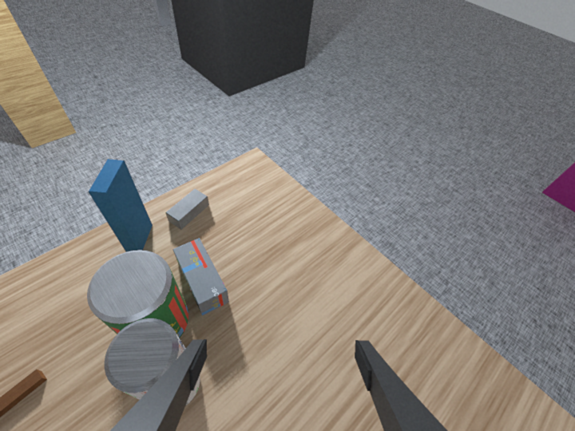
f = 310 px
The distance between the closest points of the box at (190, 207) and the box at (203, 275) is 50 mm.
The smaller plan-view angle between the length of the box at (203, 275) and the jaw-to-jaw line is 58 degrees.
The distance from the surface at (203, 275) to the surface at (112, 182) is 146 mm.
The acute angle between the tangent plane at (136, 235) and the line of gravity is 0 degrees.
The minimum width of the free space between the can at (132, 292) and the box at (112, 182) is 64 mm.
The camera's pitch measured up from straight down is 38 degrees.
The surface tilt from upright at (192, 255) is 90 degrees.
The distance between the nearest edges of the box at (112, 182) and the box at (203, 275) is 53 mm.
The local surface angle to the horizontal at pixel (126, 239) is 90 degrees.
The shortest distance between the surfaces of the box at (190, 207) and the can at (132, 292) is 98 mm.
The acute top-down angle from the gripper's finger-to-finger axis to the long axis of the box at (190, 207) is 56 degrees.
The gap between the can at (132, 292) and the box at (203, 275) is 12 mm.
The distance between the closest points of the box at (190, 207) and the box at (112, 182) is 22 mm.
